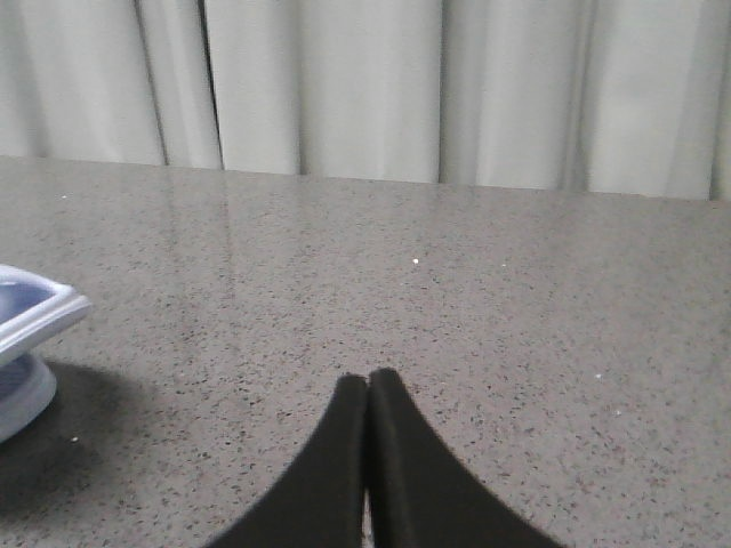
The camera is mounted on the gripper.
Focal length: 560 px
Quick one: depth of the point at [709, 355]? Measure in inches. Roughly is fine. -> 14 in
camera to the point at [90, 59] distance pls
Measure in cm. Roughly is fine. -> 66 cm
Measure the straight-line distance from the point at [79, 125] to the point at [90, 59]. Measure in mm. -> 88 mm
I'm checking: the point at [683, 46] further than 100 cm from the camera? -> no
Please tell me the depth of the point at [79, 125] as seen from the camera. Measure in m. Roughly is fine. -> 0.71 m
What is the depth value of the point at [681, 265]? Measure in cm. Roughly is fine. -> 47 cm
